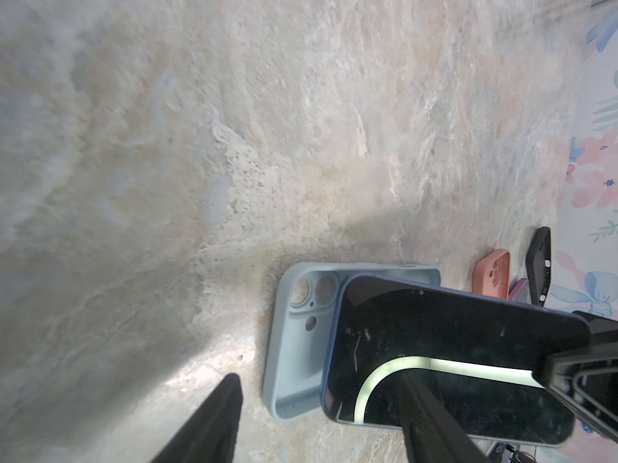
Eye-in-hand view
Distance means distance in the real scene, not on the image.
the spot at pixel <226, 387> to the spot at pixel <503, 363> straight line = 14 cm.
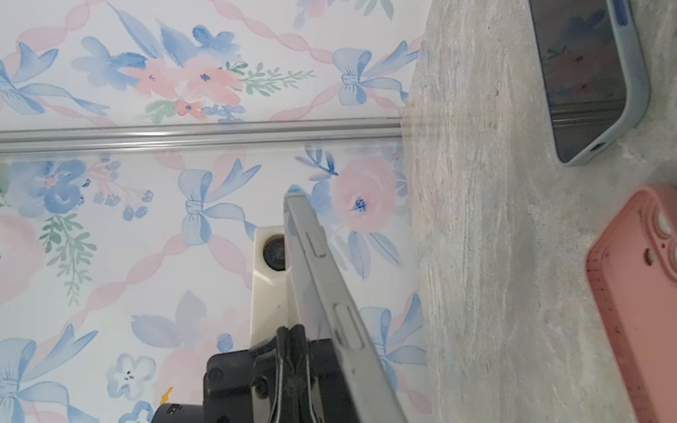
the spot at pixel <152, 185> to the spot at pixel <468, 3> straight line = 64 cm.
